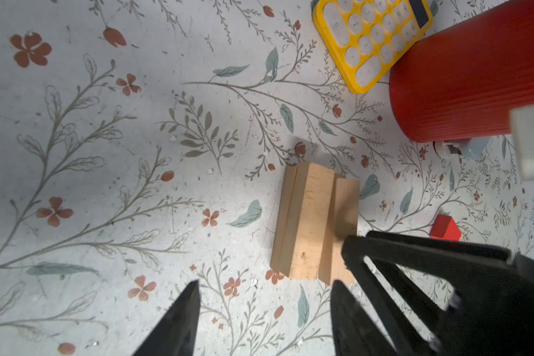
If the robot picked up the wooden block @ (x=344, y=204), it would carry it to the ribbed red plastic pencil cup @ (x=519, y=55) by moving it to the right in the frame.
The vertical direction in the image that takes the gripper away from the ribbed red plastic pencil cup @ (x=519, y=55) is down.
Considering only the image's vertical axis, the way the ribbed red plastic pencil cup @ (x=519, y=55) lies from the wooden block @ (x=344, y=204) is up.
